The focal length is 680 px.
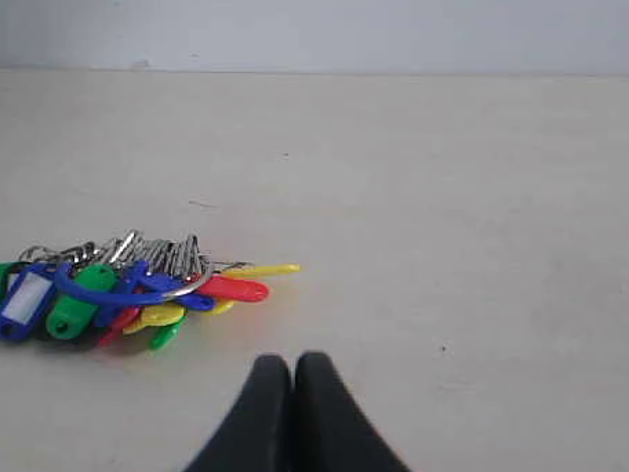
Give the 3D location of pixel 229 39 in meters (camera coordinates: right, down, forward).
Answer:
(-0.084, -0.195, 0.669)

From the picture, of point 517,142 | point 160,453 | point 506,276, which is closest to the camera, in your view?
point 160,453

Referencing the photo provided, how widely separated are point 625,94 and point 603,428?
0.392 m

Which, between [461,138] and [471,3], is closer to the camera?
[461,138]

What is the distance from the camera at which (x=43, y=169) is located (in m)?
0.528

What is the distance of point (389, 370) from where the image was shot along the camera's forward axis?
35.6cm

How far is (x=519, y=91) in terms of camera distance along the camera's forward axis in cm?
62.9

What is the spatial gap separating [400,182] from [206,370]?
0.219 metres

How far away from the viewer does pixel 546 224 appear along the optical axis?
0.458m

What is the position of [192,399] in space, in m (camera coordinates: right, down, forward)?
(-0.061, 0.082, 0.342)

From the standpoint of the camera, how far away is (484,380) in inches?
13.77

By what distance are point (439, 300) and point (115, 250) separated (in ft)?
0.635

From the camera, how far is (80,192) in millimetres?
499

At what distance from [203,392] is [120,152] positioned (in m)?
0.271

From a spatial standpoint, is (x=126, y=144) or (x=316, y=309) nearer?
(x=316, y=309)

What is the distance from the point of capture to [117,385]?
1.146 feet

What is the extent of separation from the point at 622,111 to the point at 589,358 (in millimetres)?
313

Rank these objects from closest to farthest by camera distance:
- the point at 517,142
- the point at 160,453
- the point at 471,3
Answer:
the point at 160,453, the point at 517,142, the point at 471,3

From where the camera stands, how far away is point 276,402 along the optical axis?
97mm

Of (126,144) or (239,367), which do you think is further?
(126,144)

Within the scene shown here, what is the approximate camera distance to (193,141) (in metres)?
0.562

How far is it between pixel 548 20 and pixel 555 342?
0.383 m

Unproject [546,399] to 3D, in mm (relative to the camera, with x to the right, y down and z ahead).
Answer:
(113, 80, 339)
